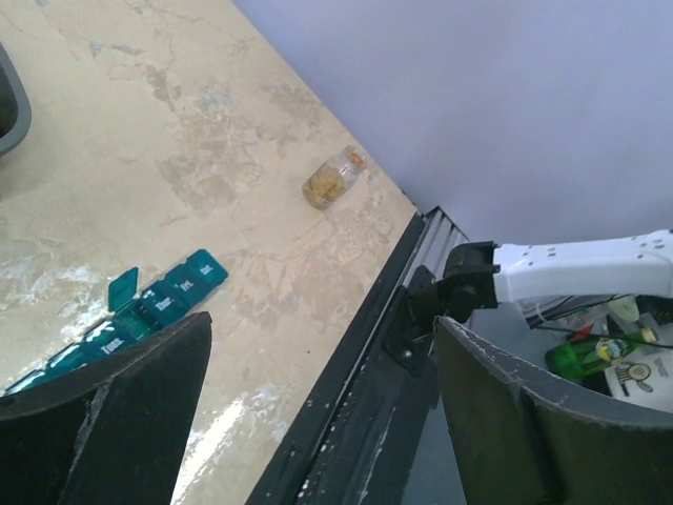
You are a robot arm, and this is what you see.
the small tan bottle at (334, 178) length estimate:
10cm
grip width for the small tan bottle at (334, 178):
5cm
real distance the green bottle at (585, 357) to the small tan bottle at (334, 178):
58cm
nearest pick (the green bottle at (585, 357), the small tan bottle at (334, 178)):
The small tan bottle
